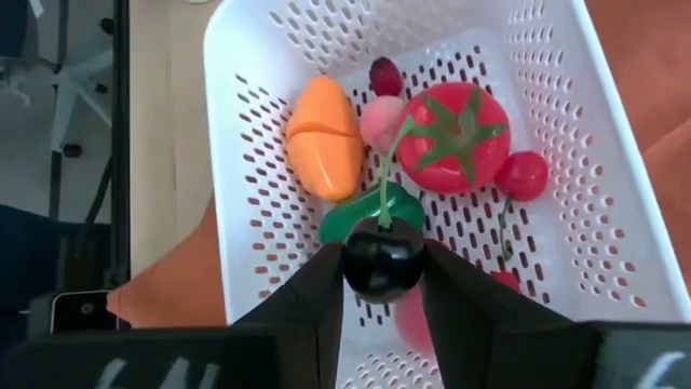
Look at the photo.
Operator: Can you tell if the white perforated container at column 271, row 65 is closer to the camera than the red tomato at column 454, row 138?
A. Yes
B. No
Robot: B.
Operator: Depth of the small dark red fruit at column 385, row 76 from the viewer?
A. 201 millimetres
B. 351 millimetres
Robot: A.
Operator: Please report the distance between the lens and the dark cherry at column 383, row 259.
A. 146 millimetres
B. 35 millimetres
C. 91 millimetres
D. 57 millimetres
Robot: C.
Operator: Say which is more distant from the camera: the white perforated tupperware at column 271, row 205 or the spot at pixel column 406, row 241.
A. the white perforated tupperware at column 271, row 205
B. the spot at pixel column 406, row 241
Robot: A.
